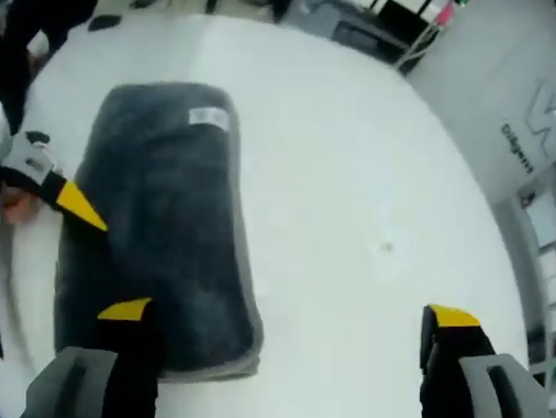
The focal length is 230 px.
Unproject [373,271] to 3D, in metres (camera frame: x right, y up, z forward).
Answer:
(0.115, -0.076, 0.260)

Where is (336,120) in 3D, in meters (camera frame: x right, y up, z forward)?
(0.103, 0.156, 0.381)

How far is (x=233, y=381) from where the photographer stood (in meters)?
0.159

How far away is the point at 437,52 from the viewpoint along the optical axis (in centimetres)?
156.8

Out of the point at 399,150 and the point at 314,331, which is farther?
the point at 399,150

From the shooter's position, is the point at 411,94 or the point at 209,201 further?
the point at 411,94

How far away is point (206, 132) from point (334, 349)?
0.262m

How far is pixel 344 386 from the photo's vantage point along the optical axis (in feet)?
0.596

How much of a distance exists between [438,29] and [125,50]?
2.630 meters

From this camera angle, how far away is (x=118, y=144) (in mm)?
191

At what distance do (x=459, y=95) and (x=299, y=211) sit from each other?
2.496m

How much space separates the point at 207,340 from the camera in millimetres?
136

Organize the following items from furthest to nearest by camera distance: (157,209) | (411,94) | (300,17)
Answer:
(300,17) > (411,94) > (157,209)

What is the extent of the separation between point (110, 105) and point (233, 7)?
12.040ft

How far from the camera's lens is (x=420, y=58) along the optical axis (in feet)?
5.815

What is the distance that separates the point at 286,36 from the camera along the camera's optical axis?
525mm

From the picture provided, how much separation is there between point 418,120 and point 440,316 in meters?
0.656

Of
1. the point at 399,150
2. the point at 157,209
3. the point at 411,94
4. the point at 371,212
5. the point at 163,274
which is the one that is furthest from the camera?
the point at 411,94

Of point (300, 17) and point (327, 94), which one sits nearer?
point (327, 94)

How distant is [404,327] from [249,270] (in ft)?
0.688

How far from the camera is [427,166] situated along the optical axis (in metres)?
0.441

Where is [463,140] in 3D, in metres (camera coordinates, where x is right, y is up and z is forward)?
(1.865, 0.677, 1.721)

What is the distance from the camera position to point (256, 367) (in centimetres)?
17.1
